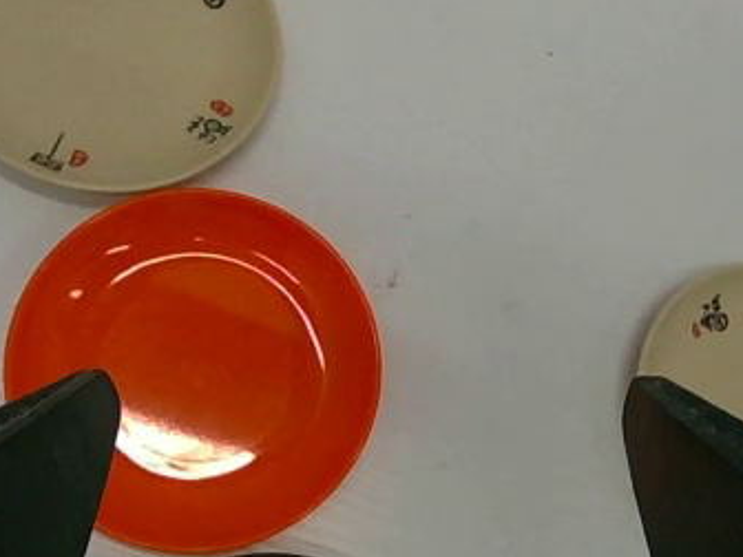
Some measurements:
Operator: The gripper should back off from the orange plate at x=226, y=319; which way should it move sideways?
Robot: right
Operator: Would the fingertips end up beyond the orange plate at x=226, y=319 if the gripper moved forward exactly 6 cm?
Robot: no
